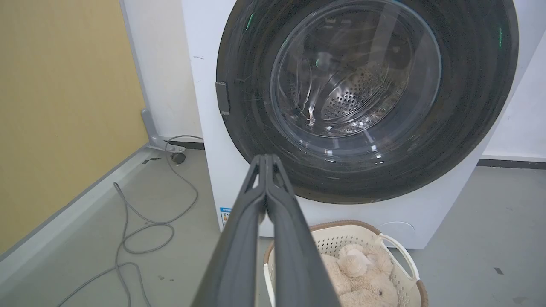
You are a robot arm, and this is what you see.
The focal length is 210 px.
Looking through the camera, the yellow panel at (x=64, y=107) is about 65.8 centimetres away.
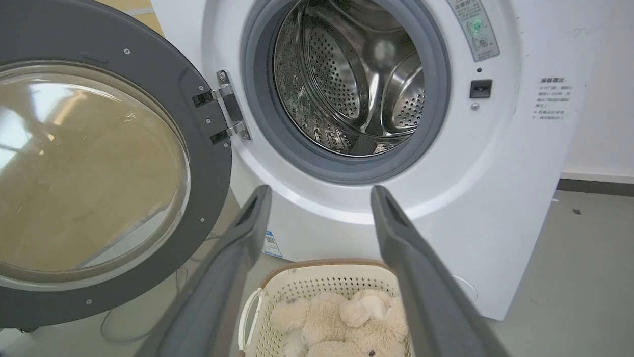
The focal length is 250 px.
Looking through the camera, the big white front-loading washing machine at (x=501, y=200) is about 33.8 centimetres away.
